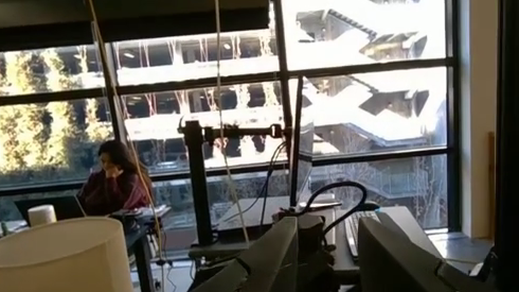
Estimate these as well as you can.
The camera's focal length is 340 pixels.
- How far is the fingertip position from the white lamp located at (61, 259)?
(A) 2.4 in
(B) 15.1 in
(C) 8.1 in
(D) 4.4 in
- B
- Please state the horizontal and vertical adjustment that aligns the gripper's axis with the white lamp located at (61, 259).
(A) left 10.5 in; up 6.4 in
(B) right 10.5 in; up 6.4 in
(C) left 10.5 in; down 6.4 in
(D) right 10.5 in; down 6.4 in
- C
